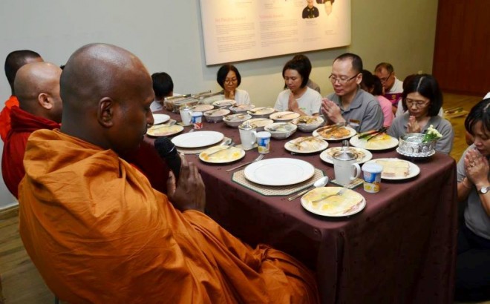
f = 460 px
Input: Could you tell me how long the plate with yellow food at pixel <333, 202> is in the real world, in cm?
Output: 22.0 centimeters
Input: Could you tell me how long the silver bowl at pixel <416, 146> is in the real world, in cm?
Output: 14.9 centimeters
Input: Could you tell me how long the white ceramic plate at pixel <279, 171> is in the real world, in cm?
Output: 27.8 centimeters
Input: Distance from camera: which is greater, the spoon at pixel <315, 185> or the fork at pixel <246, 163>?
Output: The fork
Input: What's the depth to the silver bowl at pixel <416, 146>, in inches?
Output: 73.2 inches
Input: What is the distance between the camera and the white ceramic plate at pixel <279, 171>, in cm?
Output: 185.5 centimeters
